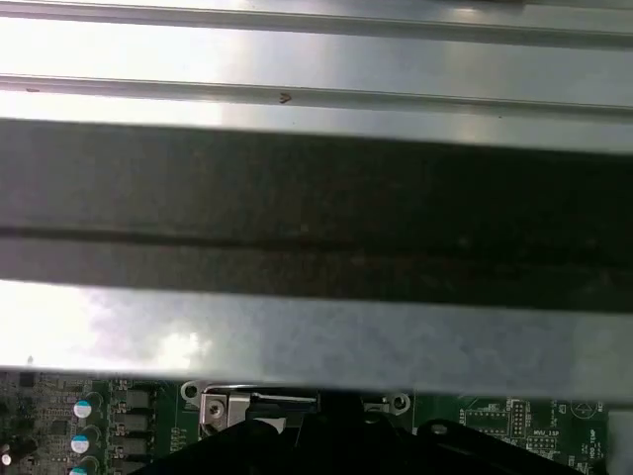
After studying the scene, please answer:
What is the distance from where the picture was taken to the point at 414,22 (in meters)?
0.205

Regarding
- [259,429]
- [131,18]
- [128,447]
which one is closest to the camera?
[259,429]

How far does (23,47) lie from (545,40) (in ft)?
0.904

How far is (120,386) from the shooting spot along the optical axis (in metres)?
0.173

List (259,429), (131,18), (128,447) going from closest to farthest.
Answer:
(259,429), (128,447), (131,18)

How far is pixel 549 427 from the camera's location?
0.580ft

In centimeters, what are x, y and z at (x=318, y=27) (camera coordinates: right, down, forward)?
(0.3, -11.3, 20.6)

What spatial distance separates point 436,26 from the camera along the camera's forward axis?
0.206 m

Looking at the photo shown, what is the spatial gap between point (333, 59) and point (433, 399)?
17.5 cm

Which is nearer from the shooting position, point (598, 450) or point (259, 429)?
point (259, 429)

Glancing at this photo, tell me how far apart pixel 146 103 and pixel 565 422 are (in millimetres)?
256

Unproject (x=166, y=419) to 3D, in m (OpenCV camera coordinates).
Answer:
(-0.066, 0.080, 0.175)

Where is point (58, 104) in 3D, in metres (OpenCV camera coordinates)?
(-0.133, -0.072, 0.202)

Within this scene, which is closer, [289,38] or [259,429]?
[259,429]

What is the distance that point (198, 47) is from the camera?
204 millimetres

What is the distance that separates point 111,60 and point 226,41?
6.1 centimetres

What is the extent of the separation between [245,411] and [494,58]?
0.215 m

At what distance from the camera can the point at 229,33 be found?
0.670 feet

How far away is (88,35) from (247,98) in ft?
0.294

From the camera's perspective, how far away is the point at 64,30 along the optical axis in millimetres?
203

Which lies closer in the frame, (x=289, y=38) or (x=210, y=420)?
(x=210, y=420)

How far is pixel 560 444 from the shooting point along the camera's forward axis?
0.579ft

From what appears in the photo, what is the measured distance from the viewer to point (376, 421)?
14.6 cm
